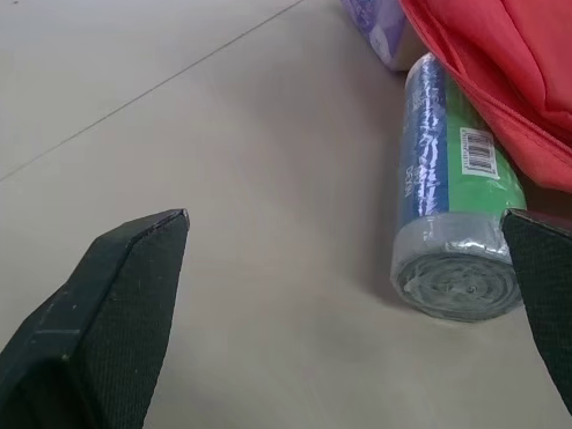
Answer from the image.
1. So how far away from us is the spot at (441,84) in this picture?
From where the picture was taken, the spot at (441,84) is about 202mm away.
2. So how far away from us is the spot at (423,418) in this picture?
From where the picture was taken, the spot at (423,418) is about 142mm away.
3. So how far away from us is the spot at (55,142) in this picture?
From where the picture was taken, the spot at (55,142) is about 232mm away.
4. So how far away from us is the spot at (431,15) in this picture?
From where the picture was taken, the spot at (431,15) is about 211mm away.
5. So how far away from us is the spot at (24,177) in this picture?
From where the picture was taken, the spot at (24,177) is about 216mm away.
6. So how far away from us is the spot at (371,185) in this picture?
From where the picture was taken, the spot at (371,185) is about 214mm away.
